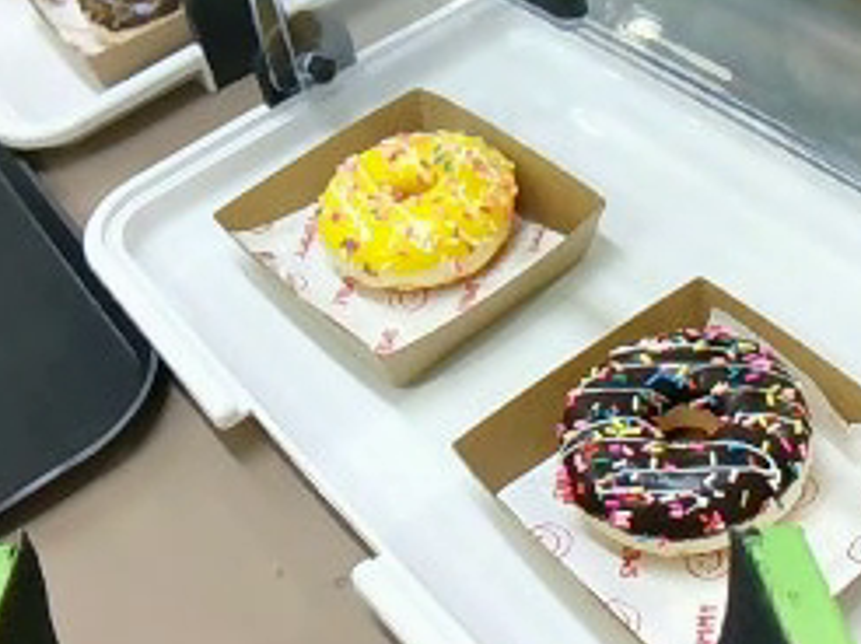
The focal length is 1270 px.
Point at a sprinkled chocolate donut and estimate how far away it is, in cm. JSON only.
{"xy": [687, 432], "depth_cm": 44.0}
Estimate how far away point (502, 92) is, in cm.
67.8
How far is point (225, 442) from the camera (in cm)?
52.9
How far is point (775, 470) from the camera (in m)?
0.423
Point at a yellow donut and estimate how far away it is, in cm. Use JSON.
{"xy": [414, 208], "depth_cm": 56.8}
